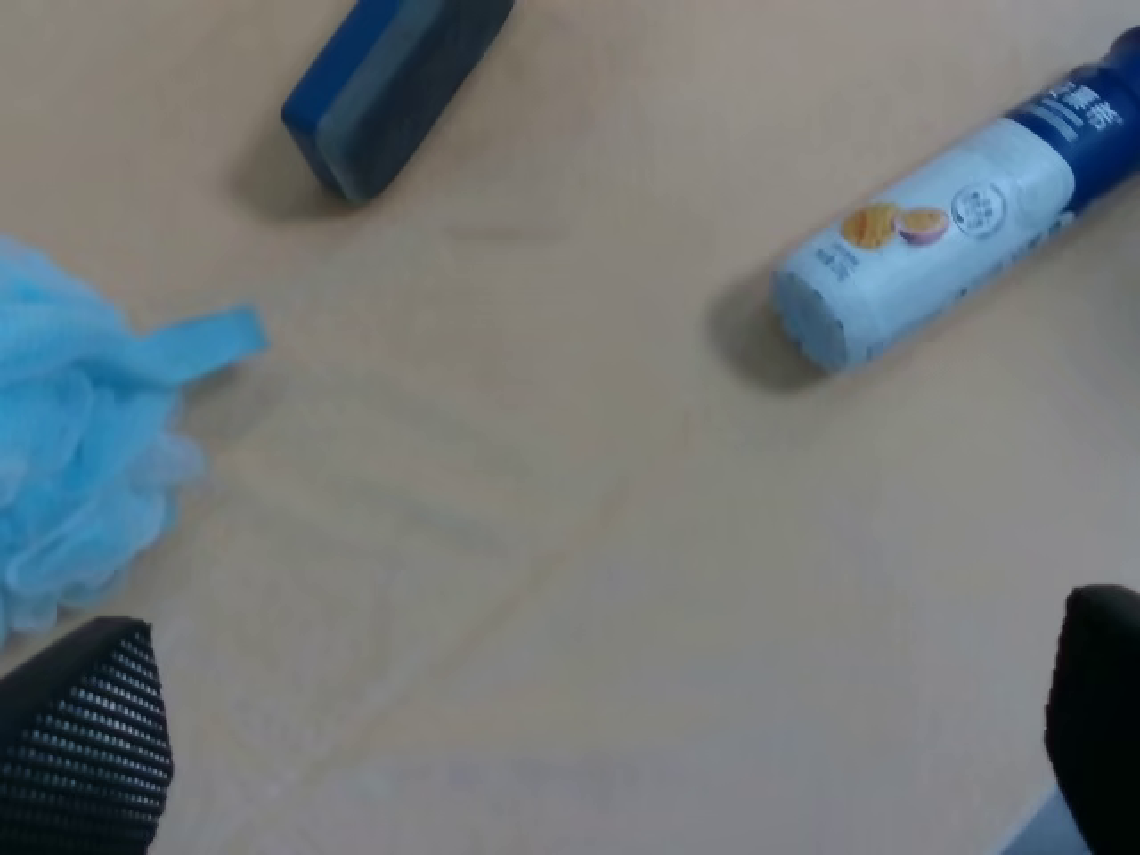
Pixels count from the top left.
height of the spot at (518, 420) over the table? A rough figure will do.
0 in
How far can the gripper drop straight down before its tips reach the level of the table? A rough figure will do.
11 in
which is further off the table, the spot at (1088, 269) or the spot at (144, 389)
the spot at (144, 389)
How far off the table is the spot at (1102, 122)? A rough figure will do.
2 in
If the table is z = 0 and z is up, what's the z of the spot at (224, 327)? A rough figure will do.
2 in
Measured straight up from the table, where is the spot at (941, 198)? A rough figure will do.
2 in
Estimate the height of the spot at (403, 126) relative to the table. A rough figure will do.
1 in
